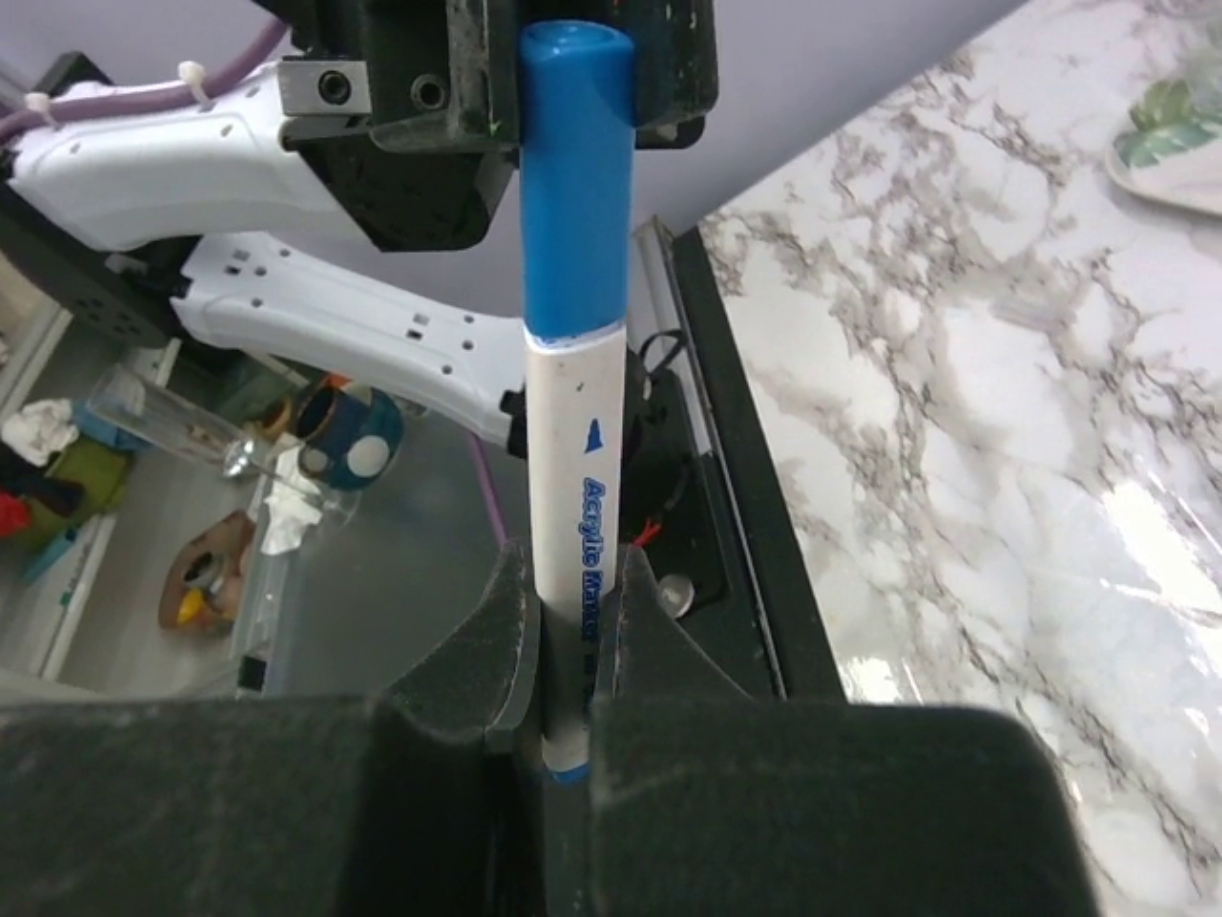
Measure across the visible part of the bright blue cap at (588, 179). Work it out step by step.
Physical size ~ 1.1 cm
Edge pixels: (522, 179), (631, 179)
Size in pixels = 631 - 522 = 109 px
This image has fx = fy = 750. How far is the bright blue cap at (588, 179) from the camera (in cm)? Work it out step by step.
Depth = focal length * physical size / size in pixels = 750 * 1.1 / 109 = 7.6 cm
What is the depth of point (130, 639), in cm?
224.2
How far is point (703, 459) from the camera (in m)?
0.525
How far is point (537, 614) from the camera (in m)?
0.104
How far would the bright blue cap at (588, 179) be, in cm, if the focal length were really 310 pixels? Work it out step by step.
Depth = focal length * physical size / size in pixels = 310 * 1.1 / 109 = 3.1 cm
